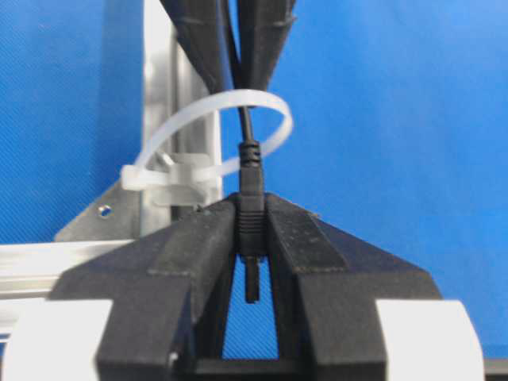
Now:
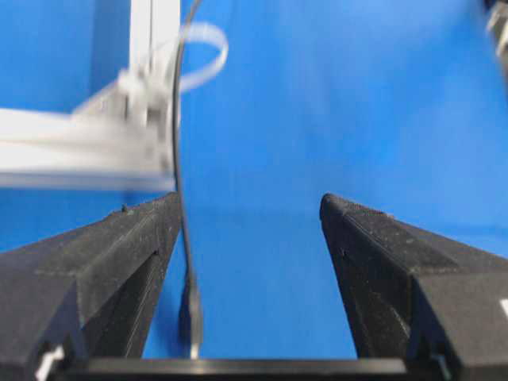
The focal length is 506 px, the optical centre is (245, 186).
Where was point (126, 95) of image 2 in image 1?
[138, 191]
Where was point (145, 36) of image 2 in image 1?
[166, 92]
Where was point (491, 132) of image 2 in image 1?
out of view
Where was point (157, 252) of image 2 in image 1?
on the gripper
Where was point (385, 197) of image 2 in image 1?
out of view
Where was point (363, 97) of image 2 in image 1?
[505, 140]
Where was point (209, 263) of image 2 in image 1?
out of view
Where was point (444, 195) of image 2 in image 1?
out of view
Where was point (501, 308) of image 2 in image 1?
on the gripper
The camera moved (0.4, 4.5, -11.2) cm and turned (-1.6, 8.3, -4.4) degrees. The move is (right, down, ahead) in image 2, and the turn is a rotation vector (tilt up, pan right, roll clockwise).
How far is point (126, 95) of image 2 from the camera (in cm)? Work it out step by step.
Same point in image 1: (138, 191)
Lens distortion: small
Without the rotation = (138, 191) rotated by (1.6, -8.3, 4.4) degrees = (59, 165)
Parallax in y = 165 - 95 = 70 px
Pixels from centre = 165 - 186 = -21 px
Depth = (focal length * move down - pixels from centre * move ahead) / parallax = (506 * 4.5 - (-21) * (-11.2)) / 70 = (2277 - 235.2) / 70 = 2041.8 / 70 = 29.2 cm
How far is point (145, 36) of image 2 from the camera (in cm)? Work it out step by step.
Same point in image 1: (166, 92)
Lens distortion: small
Without the rotation = (166, 92) rotated by (1.6, -8.3, 4.4) degrees = (96, 65)
Parallax in x = 96 - 145 = -49 px
Pixels from centre = 96 - 245 = -149 px
Depth = (focal length * move right - pixels from centre * move ahead) / parallax = (506 * 0.4 - (-149) * (-11.2)) / (-49) = (202.4 - 1668.8) / (-49) = -1466.4 / (-49) = 29.9 cm
